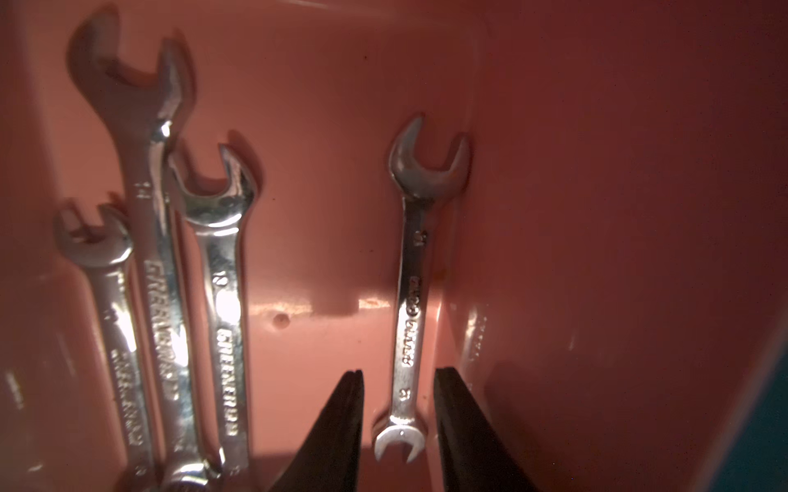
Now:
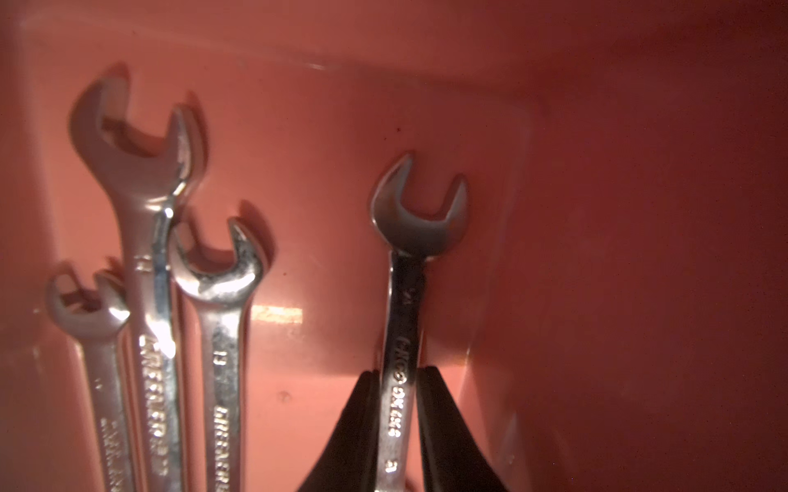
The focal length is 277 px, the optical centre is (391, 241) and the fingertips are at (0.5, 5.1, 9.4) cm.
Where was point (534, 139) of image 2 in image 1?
[487, 58]
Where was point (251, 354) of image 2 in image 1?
[249, 278]
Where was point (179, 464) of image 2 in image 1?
[188, 388]
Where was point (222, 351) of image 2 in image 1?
[221, 272]
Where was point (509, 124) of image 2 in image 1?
[465, 48]
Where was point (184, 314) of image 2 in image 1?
[183, 240]
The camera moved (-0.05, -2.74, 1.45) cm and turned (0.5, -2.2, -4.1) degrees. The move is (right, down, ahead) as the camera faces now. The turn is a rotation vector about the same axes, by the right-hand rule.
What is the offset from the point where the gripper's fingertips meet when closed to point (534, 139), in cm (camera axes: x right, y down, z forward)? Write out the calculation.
Same point in image 1: (487, 58)
Lens distortion: small, but non-square pixels can throw off triangulation
Depth ≈ 7.8 cm
Right of the camera ≈ 4.0 cm
Down from the camera ≈ -2.7 cm
From the fingertips = (right, down, depth) - fingertips = (4.0, -2.7, 7.8) - (0.5, 5.1, 9.4) = (3.5, -7.8, -1.6) cm
If I closed now, would that point be between the fingertips? no
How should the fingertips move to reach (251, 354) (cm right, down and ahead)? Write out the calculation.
Same point in image 1: (249, 278)
Lens distortion: small
Corrected for the turn = (249, 278) rotated by (-0.5, 2.2, 4.1) degrees = (260, 270)
Shift in y = 270 - 354 = -84 px
Pixels from centre = 270 - 241 = 29 px
Depth = (focal length · move down - pixels from centre · move ahead) / shift = (277 · (-2.74) - 29 · 1.45) / (-84) = (-758.98 - 42.05) / (-84) = -801.03 / (-84) = 9.5 cm
Right of the camera ≈ -4.8 cm
Down from the camera ≈ 3.6 cm
From the fingertips = (right, down, depth) - fingertips = (-4.8, 3.6, 9.5) - (0.5, 5.1, 9.4) = (-5.3, -1.5, 0.1) cm
If I closed now, would that point be between the fingertips? no
